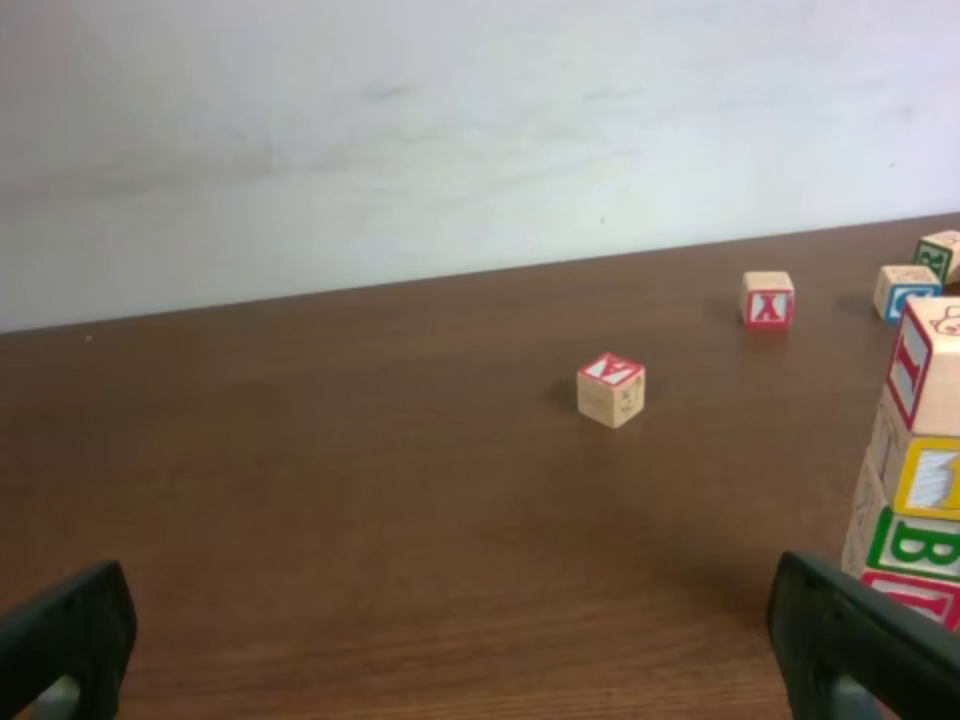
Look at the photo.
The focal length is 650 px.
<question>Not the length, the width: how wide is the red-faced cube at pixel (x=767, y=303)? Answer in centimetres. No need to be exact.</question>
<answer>3 centimetres</answer>
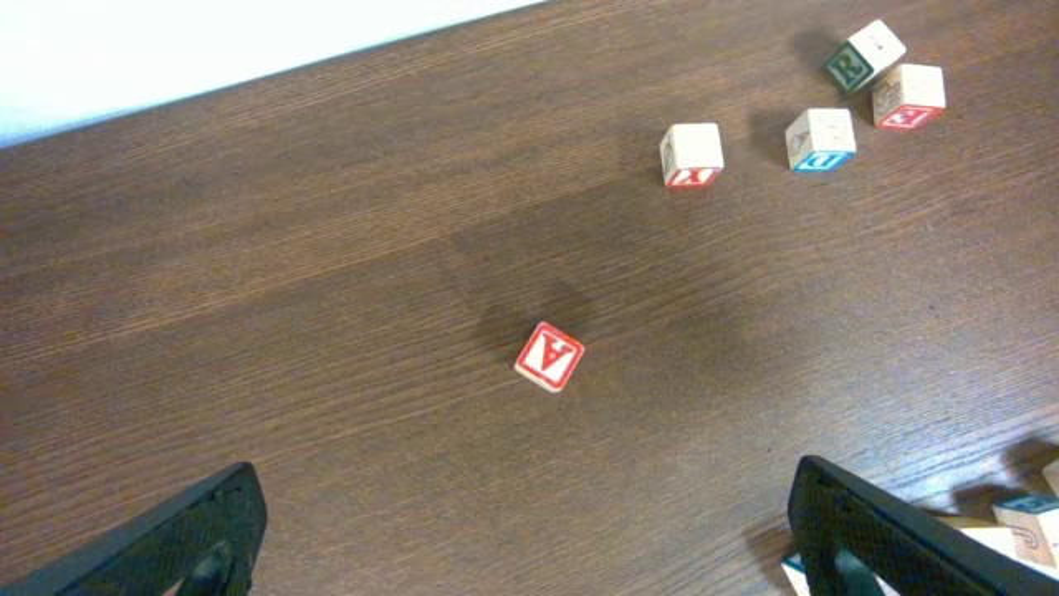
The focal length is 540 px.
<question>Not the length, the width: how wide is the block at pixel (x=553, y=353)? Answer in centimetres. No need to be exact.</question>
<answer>3 centimetres</answer>
